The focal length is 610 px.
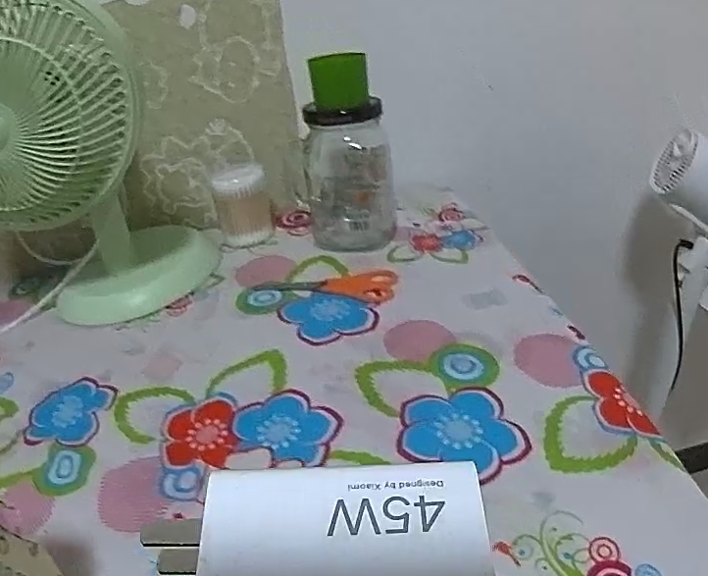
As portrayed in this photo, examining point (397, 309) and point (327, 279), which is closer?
point (397, 309)

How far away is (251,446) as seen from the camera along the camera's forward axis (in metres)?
0.364

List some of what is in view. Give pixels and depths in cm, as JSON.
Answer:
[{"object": "mint green desk fan", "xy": [30, 154], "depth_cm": 40.1}, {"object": "green lid", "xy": [339, 81], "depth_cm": 51.1}, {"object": "white cloth", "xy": [693, 553], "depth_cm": 26.1}]

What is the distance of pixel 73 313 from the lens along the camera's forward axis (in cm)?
53.5

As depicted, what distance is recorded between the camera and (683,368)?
39.29 inches

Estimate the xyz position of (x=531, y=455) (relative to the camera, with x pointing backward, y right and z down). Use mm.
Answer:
(-335, 106, 95)

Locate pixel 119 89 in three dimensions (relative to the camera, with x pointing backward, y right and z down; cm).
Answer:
(-40.4, -16.6, -15.3)

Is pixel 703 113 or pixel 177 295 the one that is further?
pixel 703 113

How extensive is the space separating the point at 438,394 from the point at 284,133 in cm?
38.7

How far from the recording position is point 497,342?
434 millimetres

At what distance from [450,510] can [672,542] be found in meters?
0.239

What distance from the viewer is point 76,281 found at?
0.564m

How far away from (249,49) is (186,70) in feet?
0.224

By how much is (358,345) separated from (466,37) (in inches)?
16.03

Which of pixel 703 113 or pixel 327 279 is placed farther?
pixel 703 113

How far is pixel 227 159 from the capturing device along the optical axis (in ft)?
2.168

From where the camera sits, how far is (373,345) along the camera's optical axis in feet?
1.453

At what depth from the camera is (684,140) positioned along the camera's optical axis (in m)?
0.617
